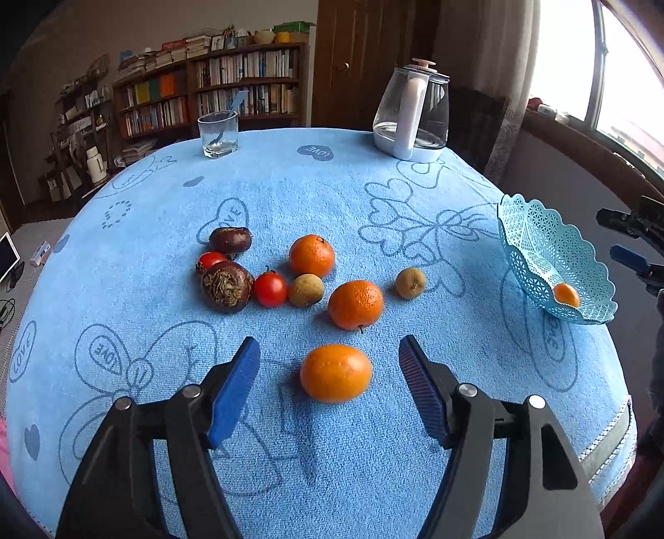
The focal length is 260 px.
Q: Suppose the blue cloth at (116, 321) gets bumped leftward in the photo. Does that move it toward the centre?
A: No.
Q: If I add a logo on one half, which half keeps it off the part of the blue cloth at (116, 321), left or right?
A: Right.
Q: To get the kettle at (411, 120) sharp after focusing on the small tan fruit at (411, 281), would the focus have to move closer in?
A: No.
